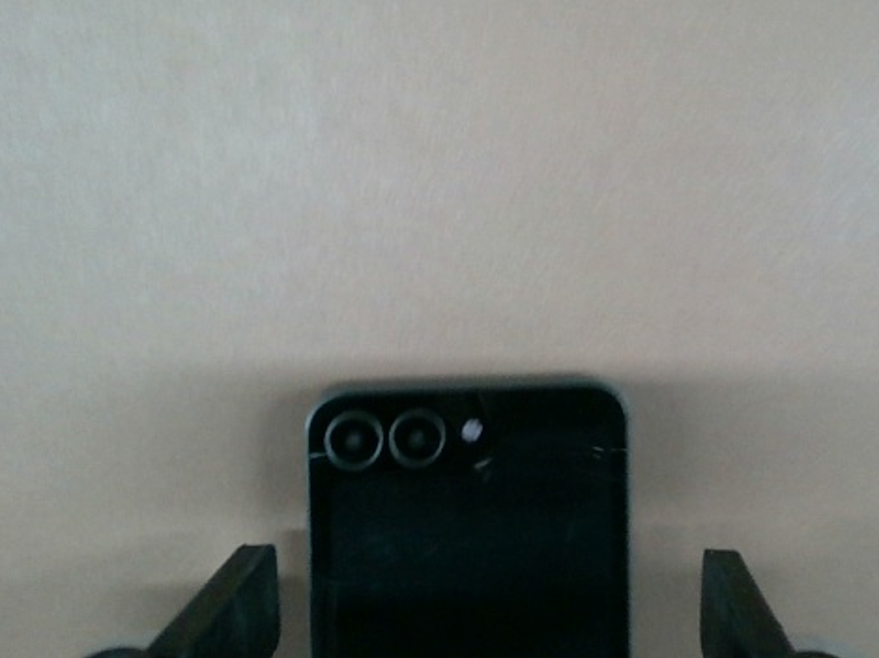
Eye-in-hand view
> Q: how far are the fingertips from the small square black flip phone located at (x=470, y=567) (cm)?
0.5 centimetres
